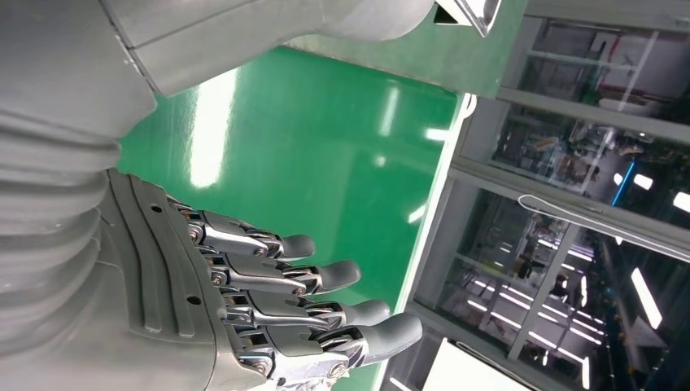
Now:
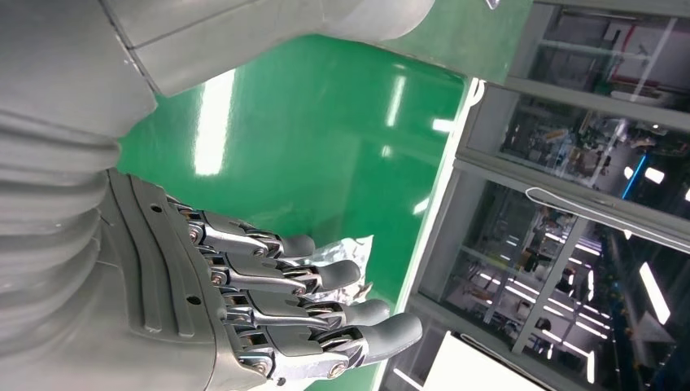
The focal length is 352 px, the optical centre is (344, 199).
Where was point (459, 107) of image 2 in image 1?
[453, 118]
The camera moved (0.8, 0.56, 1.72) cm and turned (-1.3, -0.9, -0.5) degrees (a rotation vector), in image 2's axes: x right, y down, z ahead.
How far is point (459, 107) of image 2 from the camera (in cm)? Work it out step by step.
Match in image 1: (453, 118)
Lens distortion: small
With the camera's turn undone = (453, 118) rotated by (1.3, 0.9, 0.5) degrees = (460, 110)
Disparity in y = 110 - 107 = 3 px, too small to triangulate
Estimated depth ≈ 69.4 cm
